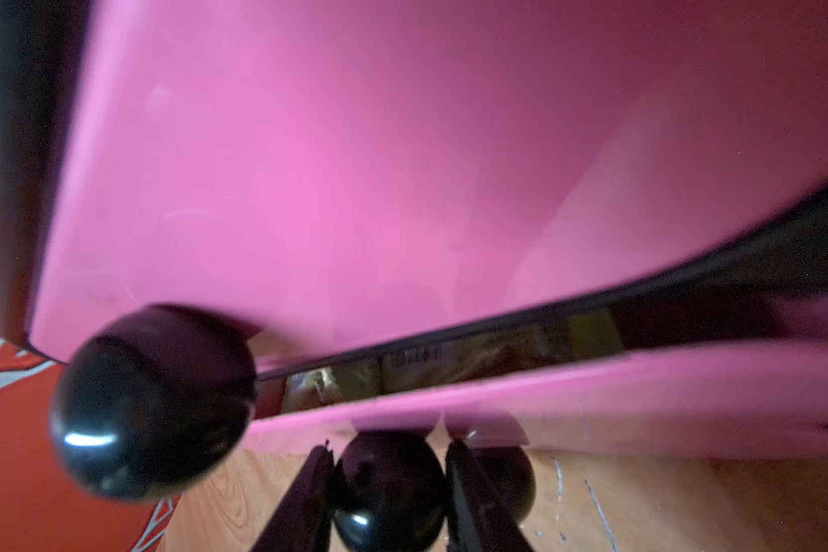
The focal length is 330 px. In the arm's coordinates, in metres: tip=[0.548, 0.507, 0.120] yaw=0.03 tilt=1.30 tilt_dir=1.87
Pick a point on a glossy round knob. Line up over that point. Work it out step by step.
Glossy round knob: at (387, 502)
Spot straight below the gripper: (390, 463)
Gap right in the image ≈ 0.012 m
Gap up in the image ≈ -0.011 m
Image right, in the arm's axes = (cos(yaw), sin(yaw)) = (cos(0.03), sin(0.03)) = (1.000, 0.030)
Image up, in the arm's axes = (-sin(yaw), cos(yaw)) = (-0.030, 1.000)
Move = gap right × image right + gap up × image up = 0.012 × (1.000, 0.030) + (-0.011) × (-0.030, 1.000) = (0.012, -0.011) m
Target = tip + move = (0.548, 0.507) + (0.012, -0.011) = (0.560, 0.496) m
Distance to move = √(0.012² + (-0.011)²) = 0.016 m
Already lined up (within 0.02 m)? 0.016 < 0.02, so yes
